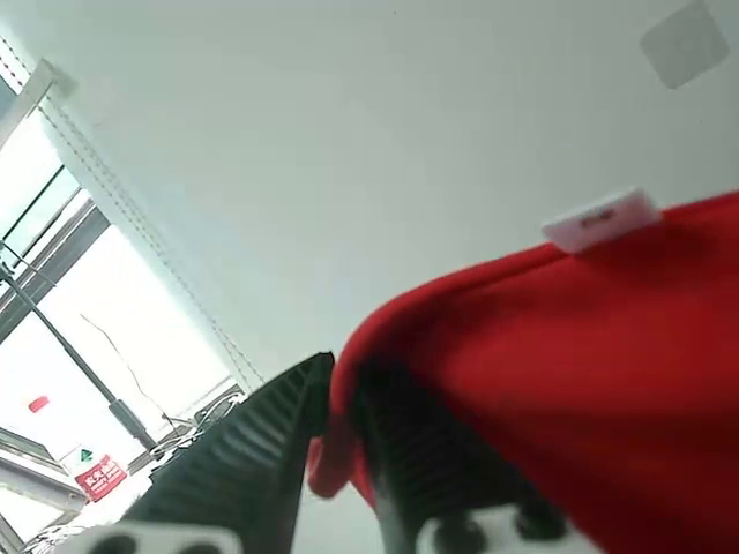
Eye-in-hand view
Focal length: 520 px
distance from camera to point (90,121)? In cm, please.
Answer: 65.9cm
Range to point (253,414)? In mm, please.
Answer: 106mm
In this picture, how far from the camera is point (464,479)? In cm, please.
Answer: 8.8cm
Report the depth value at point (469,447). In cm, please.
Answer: 9.7cm
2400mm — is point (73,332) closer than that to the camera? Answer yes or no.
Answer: yes
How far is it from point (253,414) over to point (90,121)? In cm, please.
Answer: 68.0cm
